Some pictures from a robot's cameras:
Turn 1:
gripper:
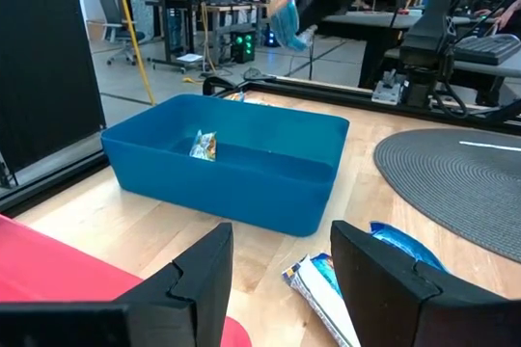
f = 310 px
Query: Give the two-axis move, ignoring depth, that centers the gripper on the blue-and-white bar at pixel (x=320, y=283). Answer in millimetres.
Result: It needs 42 mm right and 98 mm down.
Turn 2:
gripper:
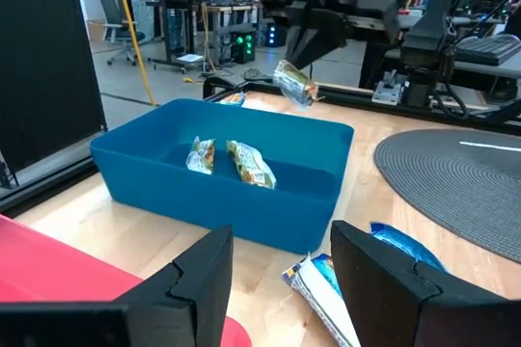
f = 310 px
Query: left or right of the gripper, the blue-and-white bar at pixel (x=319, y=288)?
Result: Looks like right.
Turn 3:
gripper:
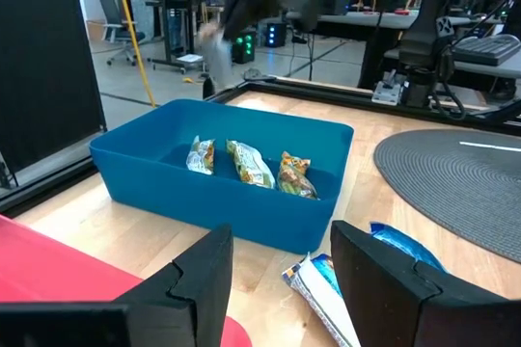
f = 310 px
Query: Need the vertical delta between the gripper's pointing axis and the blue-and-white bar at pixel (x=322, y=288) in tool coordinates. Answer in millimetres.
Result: Moving 100 mm down aligns it.
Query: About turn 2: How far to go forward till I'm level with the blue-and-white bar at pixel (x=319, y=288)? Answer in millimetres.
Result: Close to 91 mm.
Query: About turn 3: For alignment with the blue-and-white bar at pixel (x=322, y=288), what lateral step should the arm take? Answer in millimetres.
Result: Something like 42 mm right.
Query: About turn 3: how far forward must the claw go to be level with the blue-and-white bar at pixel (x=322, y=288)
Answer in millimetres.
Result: 90 mm ahead.
